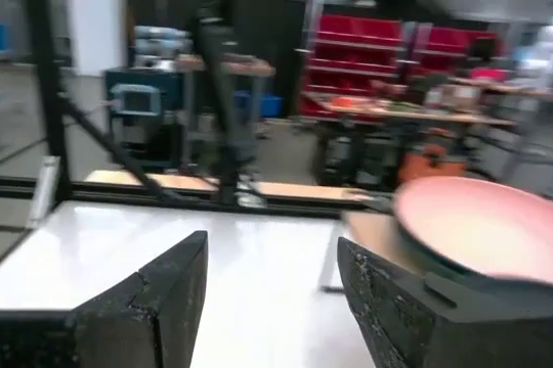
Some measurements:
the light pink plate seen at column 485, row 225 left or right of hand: Right
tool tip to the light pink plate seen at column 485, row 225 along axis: 25.0 centimetres
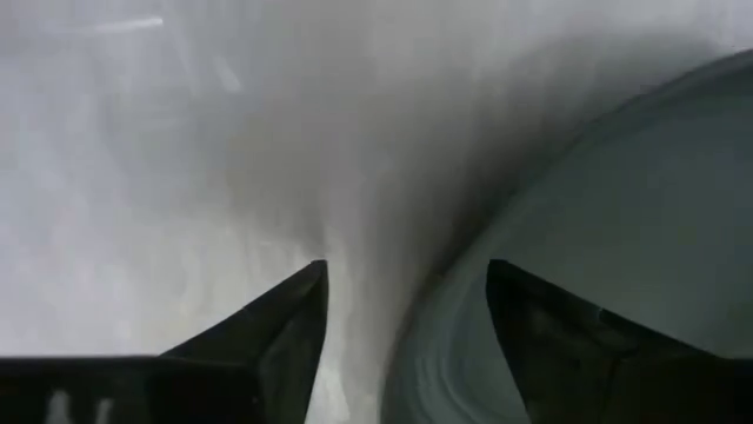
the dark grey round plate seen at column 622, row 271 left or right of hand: Right
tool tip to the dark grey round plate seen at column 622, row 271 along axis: 2.0 centimetres
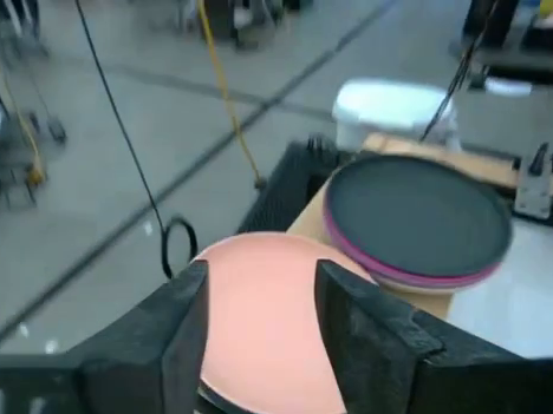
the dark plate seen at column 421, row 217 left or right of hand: Right
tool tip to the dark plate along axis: 30.0 centimetres
